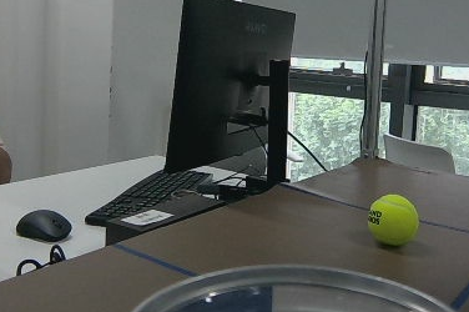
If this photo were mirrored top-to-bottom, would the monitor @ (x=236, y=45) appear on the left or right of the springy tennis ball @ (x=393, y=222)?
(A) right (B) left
B
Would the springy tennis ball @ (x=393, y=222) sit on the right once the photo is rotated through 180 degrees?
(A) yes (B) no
B
